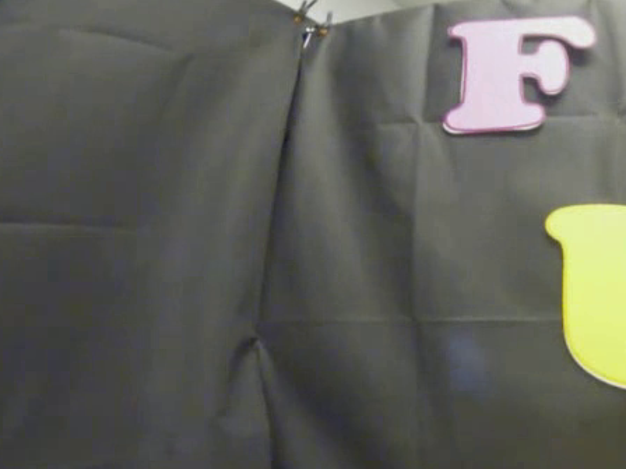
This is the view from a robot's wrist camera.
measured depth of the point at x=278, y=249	35.6 inches
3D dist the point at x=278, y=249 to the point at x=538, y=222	19.5 inches
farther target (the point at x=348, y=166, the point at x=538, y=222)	The point at x=348, y=166
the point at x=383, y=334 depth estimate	29.2 inches
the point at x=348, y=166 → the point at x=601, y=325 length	22.5 inches
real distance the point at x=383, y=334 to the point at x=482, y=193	12.7 inches
